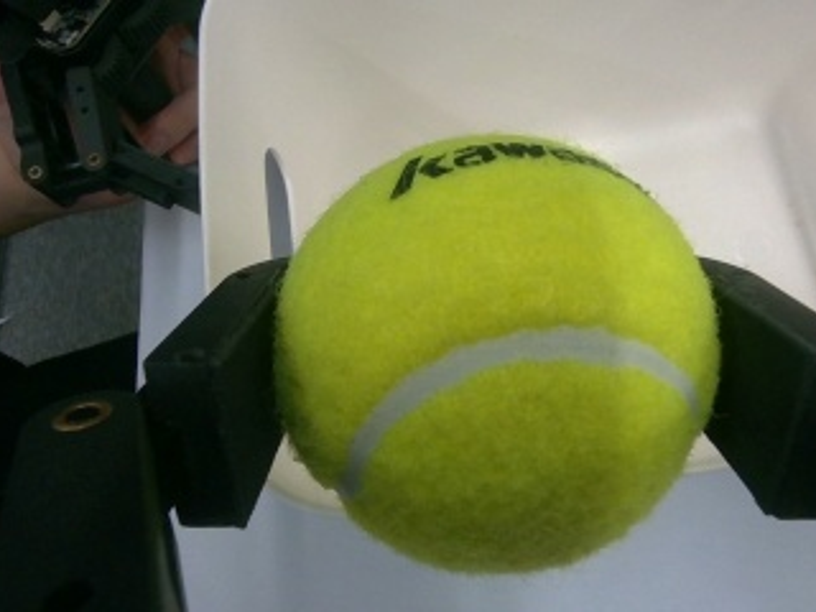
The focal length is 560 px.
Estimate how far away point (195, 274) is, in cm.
31.9
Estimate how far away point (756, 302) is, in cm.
8.3
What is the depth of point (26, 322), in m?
1.127
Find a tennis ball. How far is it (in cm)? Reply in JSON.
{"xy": [495, 358], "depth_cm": 6.6}
